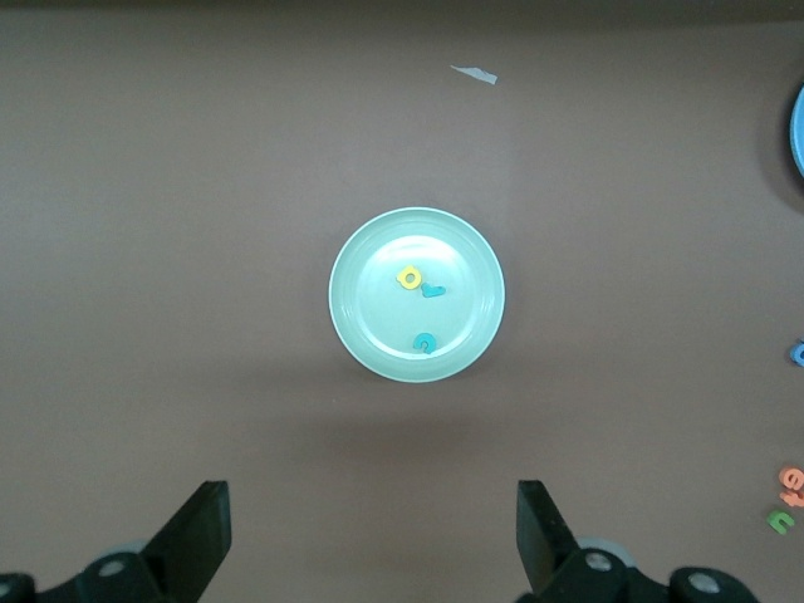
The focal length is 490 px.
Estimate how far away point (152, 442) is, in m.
0.582
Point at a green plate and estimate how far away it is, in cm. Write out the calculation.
Location: (366, 329)
Edge pixels: (328, 295), (505, 295)
Span in pixels = 505 − 328 = 177 px
True span ≈ 19.9 cm
Distance = focal length × true span / span in pixels = 490 × 19.9 / 177 = 55.1 cm
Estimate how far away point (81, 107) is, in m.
0.553
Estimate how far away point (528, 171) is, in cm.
56.3
